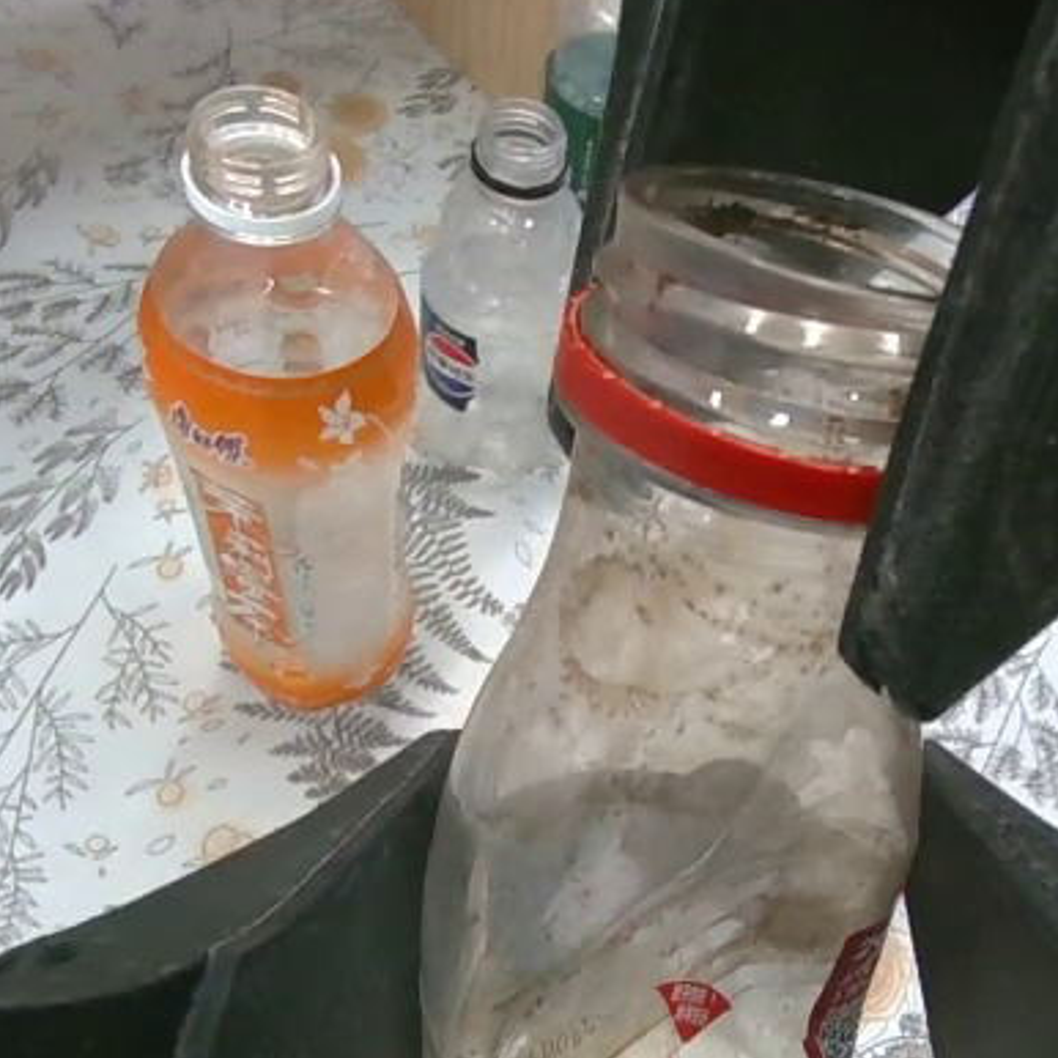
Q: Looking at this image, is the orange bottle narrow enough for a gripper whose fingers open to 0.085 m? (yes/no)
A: yes
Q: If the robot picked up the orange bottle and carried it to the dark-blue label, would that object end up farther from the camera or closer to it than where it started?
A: farther
